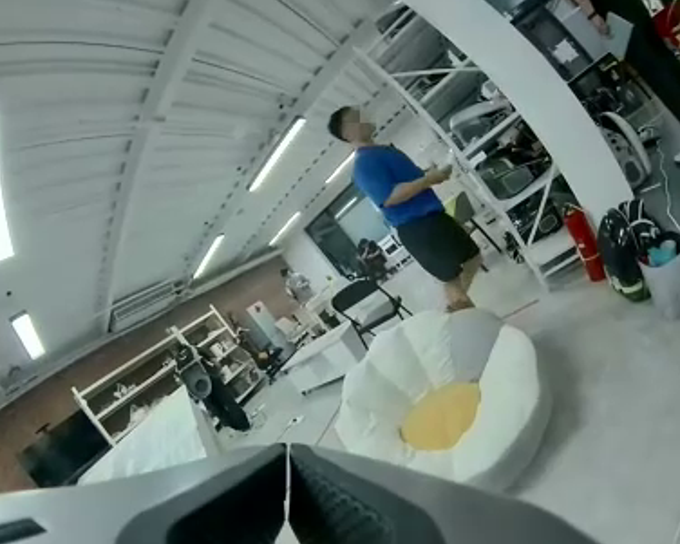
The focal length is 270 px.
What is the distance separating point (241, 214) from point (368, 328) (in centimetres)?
385.7

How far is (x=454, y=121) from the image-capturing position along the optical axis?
189.7 cm

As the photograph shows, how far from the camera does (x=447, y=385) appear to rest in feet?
4.105

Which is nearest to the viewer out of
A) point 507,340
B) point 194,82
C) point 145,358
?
point 507,340

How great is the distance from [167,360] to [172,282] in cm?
163.0

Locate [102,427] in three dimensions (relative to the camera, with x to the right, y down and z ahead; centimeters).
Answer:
(-361.2, 234.6, 280.6)

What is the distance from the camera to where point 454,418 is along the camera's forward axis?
1.001 meters

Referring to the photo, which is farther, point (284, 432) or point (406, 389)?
point (284, 432)

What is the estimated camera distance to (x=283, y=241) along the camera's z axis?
6.434 metres

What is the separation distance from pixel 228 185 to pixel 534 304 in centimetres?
419.8

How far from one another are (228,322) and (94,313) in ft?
8.705

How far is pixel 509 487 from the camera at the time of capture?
728mm

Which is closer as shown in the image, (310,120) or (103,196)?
(103,196)

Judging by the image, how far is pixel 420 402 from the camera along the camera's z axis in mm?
1249

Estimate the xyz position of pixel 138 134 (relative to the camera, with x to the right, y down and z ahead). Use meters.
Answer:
(-1.684, -1.274, 1.905)

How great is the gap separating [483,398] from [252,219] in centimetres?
559.0

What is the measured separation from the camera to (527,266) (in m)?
2.320

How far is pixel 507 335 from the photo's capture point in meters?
1.109

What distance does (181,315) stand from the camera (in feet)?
16.581

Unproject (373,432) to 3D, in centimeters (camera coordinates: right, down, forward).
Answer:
(16.4, 68.0, 106.2)

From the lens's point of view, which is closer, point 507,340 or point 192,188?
point 507,340

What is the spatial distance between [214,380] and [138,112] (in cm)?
310.3

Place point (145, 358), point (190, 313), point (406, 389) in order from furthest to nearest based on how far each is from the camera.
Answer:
point (190, 313)
point (145, 358)
point (406, 389)
